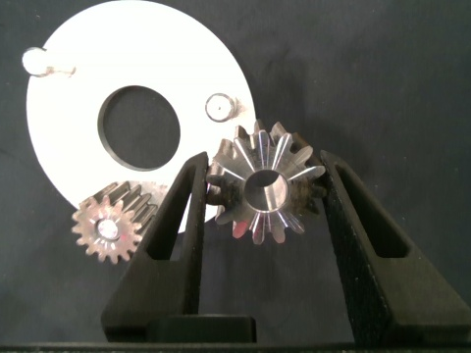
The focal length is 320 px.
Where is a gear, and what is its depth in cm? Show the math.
Position in the image: (260, 176)
Edge pixels: (245, 233), (282, 126)
Size in the image = √((282 − 245)² + (233 − 126)²) = 113 px
True size ≈ 4.1 cm
Depth = focal length × true size ÷ size in the image = 320 × 4.1 ÷ 113 = 11.6 cm
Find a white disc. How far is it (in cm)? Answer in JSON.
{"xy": [131, 43], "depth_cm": 17.2}
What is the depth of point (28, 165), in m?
0.207
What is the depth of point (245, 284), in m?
0.218
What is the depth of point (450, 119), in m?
0.175
